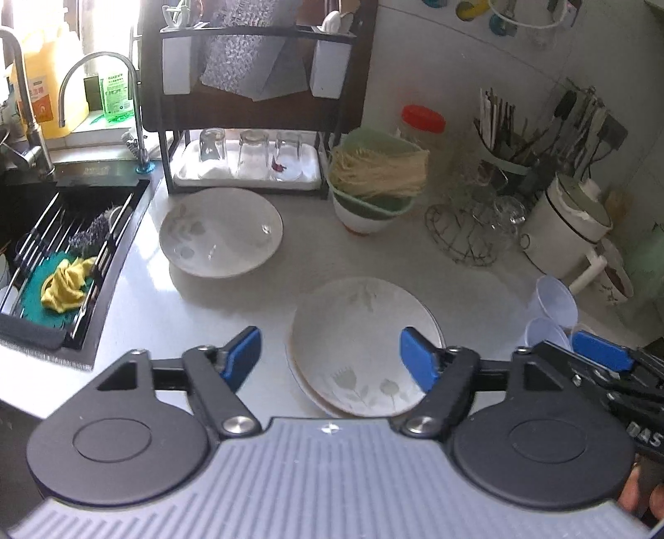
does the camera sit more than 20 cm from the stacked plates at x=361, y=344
Yes.
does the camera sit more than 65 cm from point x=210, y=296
No.
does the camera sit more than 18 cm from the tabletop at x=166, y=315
Yes.
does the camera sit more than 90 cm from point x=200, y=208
No.
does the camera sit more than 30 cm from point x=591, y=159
Yes.
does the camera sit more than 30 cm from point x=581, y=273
Yes.
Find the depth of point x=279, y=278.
44 cm.
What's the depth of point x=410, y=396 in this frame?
34 cm.
